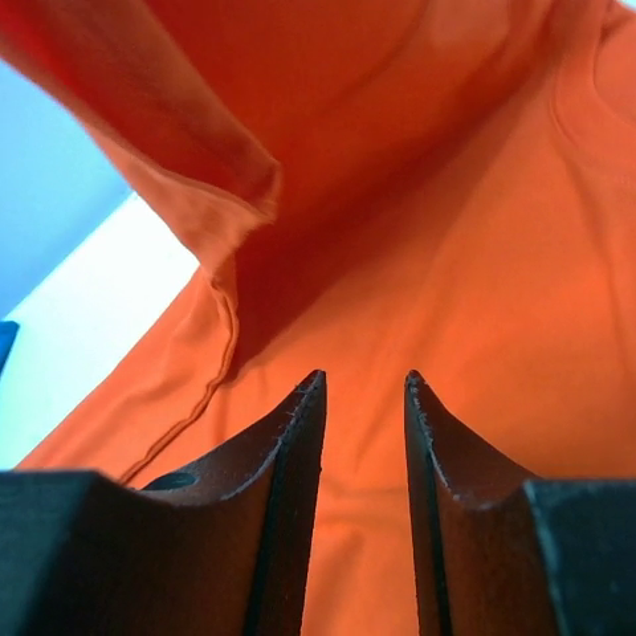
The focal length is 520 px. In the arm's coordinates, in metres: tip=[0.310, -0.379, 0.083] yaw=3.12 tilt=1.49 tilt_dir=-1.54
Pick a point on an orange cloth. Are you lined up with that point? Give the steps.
Orange cloth: pixel (538, 212)
Spot straight below the gripper: (461, 472)
Gap right in the image: about 0.052 m
Gap up in the image: about 0.103 m
Image right, in the arm's axes = (cos(yaw), sin(yaw)) = (cos(3.12), sin(3.12)) = (-1.000, 0.022)
Image up, in the arm's axes = (-sin(yaw), cos(yaw)) = (-0.022, -1.000)
Move = gap right * image right + gap up * image up = 0.052 * (-1.000, 0.022) + 0.103 * (-0.022, -1.000) = (-0.054, -0.102) m
Target = tip + move = (0.310, -0.379) + (-0.054, -0.102) = (0.256, -0.481) m
Distance to move = sqrt((-0.054)^2 + (-0.102)^2) = 0.115 m
Lined up (within 0.02 m)? 0.115 >= 0.02, so no
